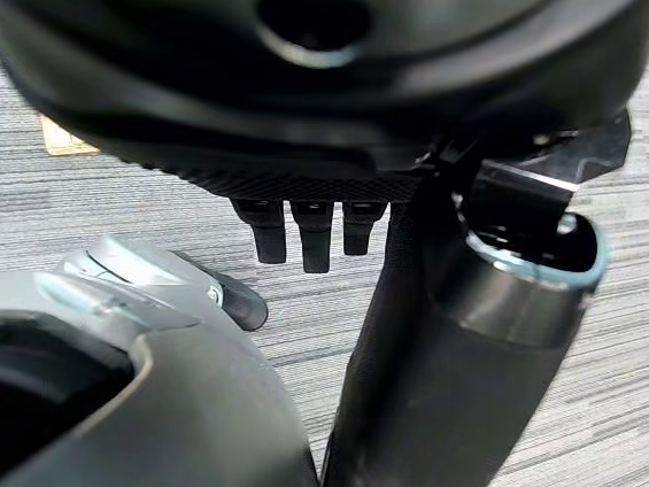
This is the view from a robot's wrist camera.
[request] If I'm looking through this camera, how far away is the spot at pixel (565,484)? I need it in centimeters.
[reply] 69.3 centimeters.
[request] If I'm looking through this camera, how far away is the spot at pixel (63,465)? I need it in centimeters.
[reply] 5.9 centimeters.
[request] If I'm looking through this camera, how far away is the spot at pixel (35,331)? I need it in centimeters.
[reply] 10.5 centimeters.
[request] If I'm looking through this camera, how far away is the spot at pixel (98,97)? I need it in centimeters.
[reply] 5.3 centimeters.
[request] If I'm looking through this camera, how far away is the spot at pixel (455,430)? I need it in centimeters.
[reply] 7.2 centimeters.
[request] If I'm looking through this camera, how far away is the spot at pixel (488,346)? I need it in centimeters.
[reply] 6.3 centimeters.
